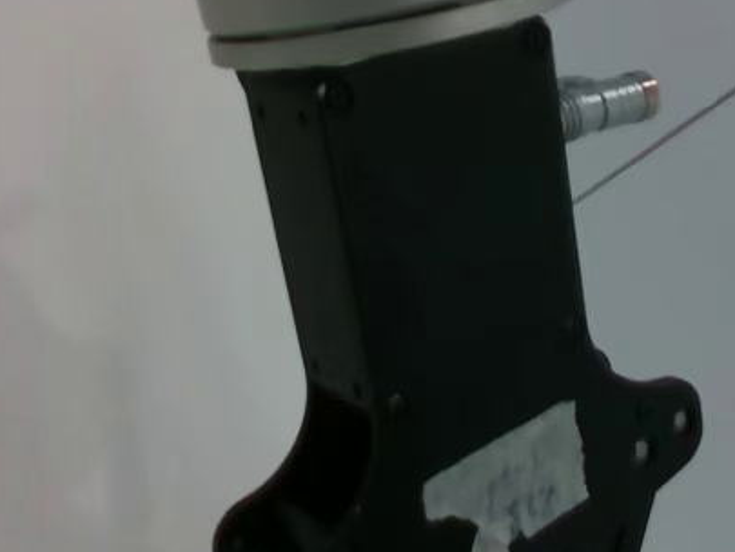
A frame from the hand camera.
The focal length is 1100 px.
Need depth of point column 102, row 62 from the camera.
Approx. 0.313 m.
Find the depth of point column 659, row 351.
Approx. 0.469 m.
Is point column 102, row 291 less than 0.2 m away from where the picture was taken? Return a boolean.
False
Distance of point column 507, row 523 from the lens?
Approx. 0.159 m.
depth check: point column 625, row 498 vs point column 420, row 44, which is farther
Point column 625, row 498.
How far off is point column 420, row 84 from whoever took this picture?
Approx. 0.137 m.
